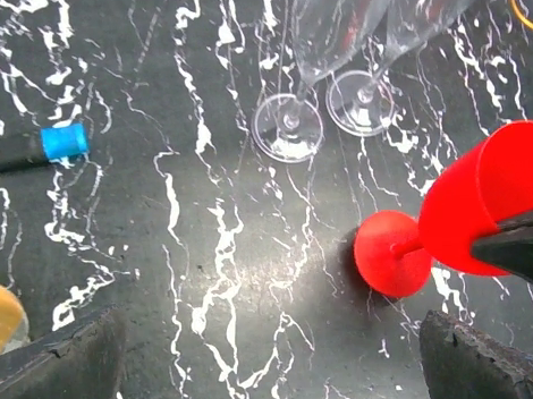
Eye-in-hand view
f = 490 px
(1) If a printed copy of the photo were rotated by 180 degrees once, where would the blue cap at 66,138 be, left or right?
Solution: right
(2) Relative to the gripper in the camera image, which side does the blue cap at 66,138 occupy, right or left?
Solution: left
